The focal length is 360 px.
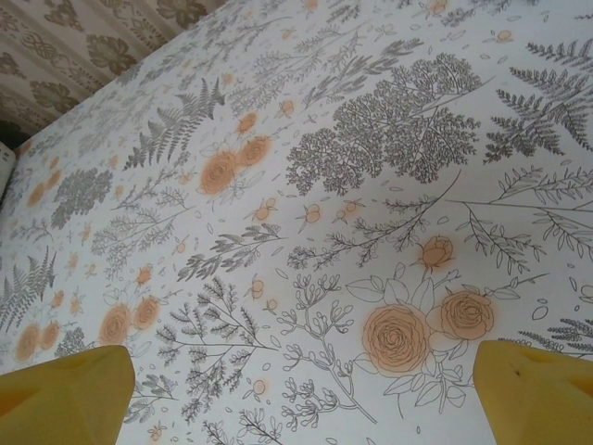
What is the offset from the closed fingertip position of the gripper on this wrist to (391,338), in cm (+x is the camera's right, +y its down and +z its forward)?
(5.2, 3.2, 11.6)

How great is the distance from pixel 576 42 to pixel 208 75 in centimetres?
34.6

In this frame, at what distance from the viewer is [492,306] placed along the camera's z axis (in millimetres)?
190

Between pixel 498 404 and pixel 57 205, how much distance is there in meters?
0.551

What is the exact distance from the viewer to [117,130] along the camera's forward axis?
48.1cm

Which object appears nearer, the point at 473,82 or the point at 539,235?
the point at 539,235

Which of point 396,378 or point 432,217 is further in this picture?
point 432,217

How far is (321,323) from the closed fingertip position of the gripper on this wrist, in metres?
0.145

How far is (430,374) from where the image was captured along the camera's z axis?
19.3 cm

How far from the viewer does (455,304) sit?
200 mm

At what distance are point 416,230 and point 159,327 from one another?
223mm

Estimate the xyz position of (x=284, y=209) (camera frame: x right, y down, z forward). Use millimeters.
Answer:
(-11, -10, 286)

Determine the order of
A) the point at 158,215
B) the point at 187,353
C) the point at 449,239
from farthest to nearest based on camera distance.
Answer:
1. the point at 158,215
2. the point at 187,353
3. the point at 449,239

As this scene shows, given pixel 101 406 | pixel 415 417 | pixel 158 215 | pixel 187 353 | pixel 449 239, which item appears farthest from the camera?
pixel 158 215

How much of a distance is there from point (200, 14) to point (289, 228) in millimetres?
393

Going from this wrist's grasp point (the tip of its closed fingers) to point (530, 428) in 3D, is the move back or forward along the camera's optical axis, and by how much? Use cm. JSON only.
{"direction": "back", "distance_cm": 2.0}

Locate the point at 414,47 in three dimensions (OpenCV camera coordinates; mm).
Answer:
(91, -137, 283)

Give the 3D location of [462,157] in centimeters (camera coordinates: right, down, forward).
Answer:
(10.4, -4.1, 23.0)

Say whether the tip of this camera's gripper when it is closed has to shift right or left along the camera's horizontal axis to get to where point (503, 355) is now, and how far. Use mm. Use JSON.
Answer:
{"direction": "right", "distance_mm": 45}

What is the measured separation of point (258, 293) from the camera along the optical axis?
26.9 centimetres

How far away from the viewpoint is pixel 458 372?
0.187 m

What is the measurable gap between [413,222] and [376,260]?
0.034 meters

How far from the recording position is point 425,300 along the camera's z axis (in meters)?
0.208

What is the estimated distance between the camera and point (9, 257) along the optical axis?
0.499 metres

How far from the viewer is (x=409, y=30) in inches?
11.53

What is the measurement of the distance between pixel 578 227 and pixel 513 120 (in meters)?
0.076
